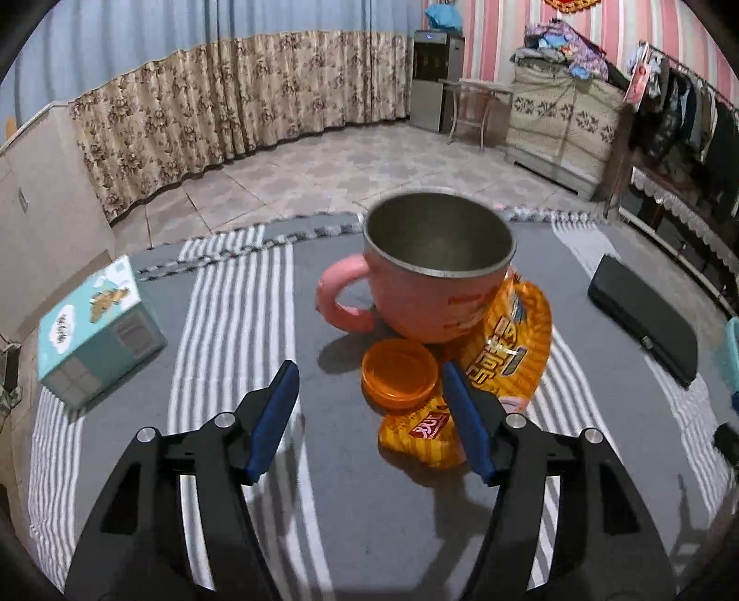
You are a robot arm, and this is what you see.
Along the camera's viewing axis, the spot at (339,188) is 54.3 inches out.
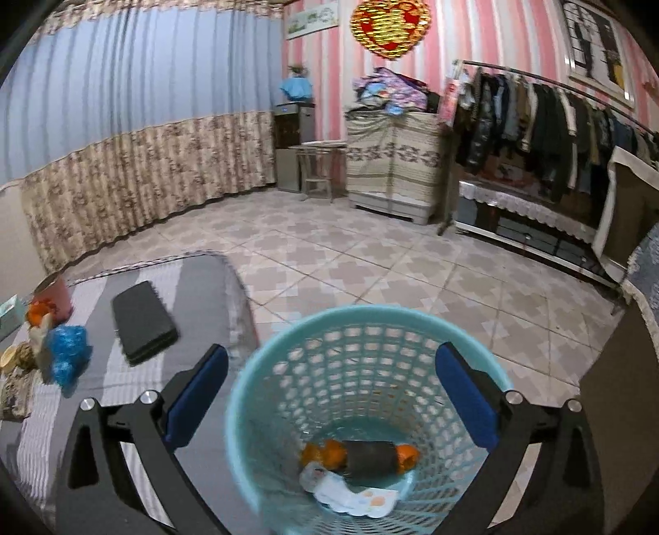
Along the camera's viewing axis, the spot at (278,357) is 9.0 inches out.
